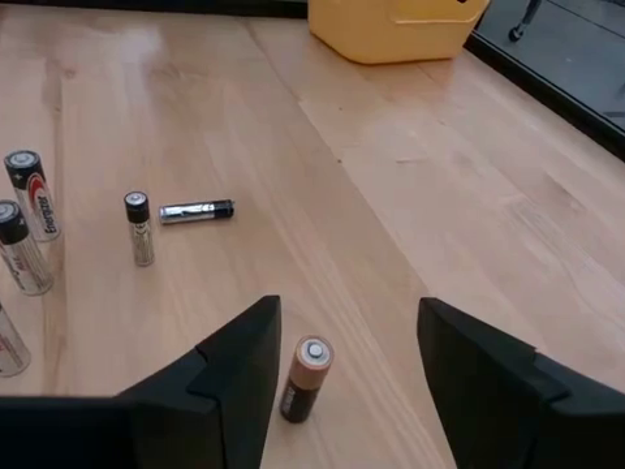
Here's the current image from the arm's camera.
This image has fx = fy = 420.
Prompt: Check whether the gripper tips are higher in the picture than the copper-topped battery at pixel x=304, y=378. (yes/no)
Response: Yes.

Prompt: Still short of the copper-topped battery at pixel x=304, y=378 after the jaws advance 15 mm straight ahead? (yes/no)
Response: yes

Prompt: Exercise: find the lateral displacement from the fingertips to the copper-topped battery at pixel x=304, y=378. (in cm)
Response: Approximately 1.4 cm left.

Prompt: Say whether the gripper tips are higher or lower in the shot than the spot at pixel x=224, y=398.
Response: The gripper tips are higher in the shot.

